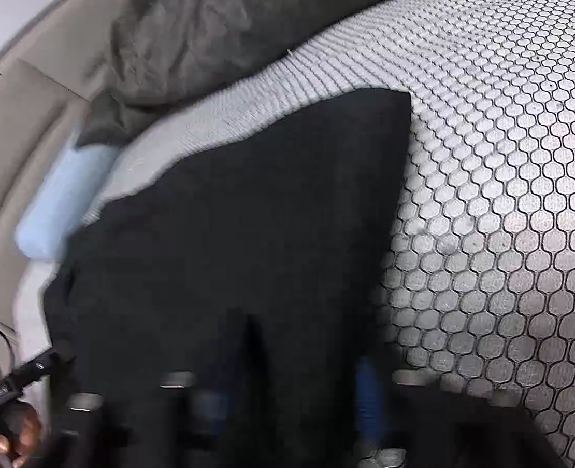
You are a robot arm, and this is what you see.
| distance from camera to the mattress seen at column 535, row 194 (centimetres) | 9.9 |
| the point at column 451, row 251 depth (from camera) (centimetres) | 11.5 |
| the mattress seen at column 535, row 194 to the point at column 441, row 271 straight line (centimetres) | 5.2 |
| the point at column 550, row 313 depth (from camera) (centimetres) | 7.7 |
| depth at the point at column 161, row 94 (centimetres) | 55.0 |
